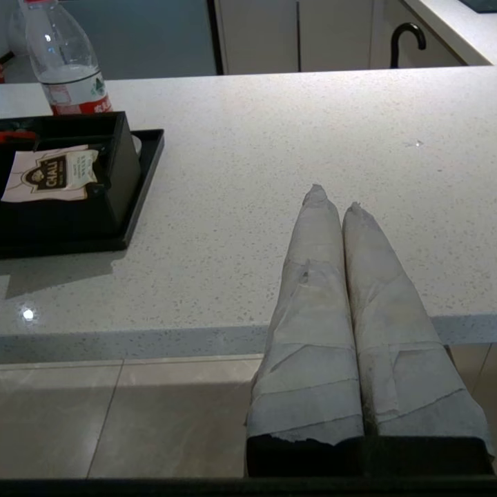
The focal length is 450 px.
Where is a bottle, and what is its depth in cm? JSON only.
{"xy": [59, 47], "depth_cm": 44.9}
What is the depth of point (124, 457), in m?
1.12
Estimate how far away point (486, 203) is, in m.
0.47
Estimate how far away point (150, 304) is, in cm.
37.2
